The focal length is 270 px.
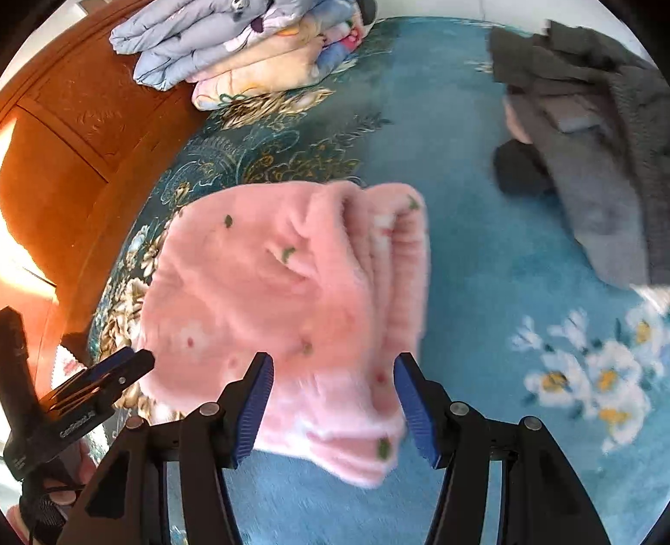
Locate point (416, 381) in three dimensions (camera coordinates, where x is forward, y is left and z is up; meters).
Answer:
(0.091, -0.031, -0.041)

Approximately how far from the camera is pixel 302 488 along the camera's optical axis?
0.552 feet

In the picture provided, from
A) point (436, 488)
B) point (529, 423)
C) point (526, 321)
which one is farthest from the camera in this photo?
point (526, 321)

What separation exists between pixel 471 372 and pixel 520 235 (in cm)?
13.7

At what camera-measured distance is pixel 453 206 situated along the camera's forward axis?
235 millimetres

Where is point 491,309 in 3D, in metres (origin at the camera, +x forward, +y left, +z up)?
(0.192, -0.131, -0.029)

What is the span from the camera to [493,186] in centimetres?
23.1

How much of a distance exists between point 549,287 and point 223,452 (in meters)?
0.259

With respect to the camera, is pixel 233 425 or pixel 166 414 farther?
pixel 166 414

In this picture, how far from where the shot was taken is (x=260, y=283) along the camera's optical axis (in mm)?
188

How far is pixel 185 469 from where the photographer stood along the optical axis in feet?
0.143

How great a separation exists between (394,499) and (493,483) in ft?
0.266

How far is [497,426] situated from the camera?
64 millimetres

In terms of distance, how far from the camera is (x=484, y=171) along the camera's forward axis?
0.787 ft

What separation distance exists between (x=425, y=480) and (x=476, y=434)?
14.9 cm

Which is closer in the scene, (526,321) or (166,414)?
(526,321)

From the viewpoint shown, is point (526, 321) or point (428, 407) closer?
point (428, 407)

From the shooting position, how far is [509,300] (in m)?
0.189

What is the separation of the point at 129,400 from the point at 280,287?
12.09 inches

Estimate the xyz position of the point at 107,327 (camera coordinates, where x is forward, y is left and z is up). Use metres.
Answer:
(0.321, 0.394, -0.087)

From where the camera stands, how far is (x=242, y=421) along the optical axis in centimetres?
6.9

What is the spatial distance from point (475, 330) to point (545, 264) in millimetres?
99

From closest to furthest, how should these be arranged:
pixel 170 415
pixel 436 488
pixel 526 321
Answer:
1. pixel 436 488
2. pixel 526 321
3. pixel 170 415
